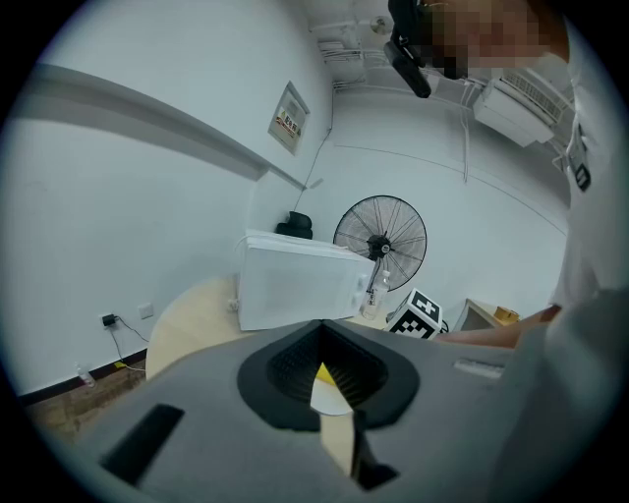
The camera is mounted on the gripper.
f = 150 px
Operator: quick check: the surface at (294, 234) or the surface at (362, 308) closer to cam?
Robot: surface at (362, 308)
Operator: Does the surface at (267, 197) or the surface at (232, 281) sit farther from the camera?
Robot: surface at (267, 197)
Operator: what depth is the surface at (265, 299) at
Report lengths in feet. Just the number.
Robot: 1.2
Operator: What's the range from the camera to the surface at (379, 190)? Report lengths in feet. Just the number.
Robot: 5.0
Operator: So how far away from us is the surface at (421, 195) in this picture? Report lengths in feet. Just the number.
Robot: 4.6
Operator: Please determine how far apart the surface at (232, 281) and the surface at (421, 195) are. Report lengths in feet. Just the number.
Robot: 6.1
